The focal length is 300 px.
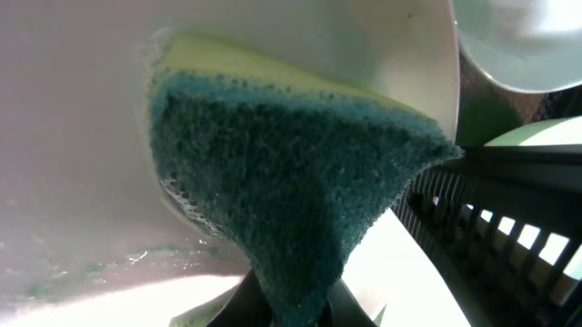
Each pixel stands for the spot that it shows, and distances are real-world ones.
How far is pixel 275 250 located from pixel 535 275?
6.9cm

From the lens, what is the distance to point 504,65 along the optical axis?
0.123 m

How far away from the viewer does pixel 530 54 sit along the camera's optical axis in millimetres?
129

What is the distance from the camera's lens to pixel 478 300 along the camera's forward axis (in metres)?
0.075

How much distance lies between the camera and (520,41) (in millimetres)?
122

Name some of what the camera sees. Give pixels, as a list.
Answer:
- teal-and-yellow sponge [291, 173]

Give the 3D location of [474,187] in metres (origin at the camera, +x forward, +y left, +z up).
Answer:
(0.077, -0.048, -0.006)

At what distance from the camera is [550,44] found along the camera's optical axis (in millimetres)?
132

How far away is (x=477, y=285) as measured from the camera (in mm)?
76

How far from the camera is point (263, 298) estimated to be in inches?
2.61

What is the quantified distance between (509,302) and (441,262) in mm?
18

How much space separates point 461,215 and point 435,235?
10 millimetres

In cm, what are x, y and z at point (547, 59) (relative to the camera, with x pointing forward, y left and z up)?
(13.6, -11.9, 4.9)

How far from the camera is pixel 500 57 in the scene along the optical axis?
12.0 cm

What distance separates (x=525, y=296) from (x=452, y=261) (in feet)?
0.068
